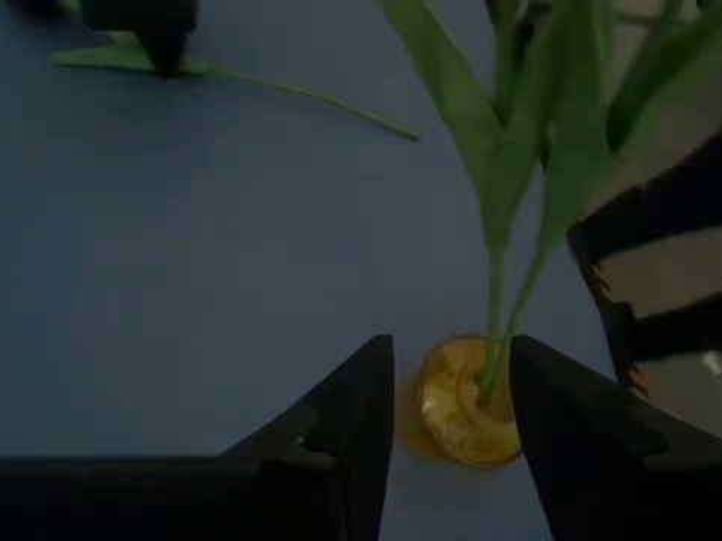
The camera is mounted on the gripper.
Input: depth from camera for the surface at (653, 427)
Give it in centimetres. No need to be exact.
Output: about 6 centimetres
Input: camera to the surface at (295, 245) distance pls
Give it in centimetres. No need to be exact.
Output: about 36 centimetres
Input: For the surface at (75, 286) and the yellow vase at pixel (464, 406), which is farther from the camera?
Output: the surface at (75, 286)
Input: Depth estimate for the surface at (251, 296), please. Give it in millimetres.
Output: about 338 millimetres
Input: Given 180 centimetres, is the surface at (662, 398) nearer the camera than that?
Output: yes
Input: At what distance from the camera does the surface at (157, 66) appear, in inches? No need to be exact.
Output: about 15 inches
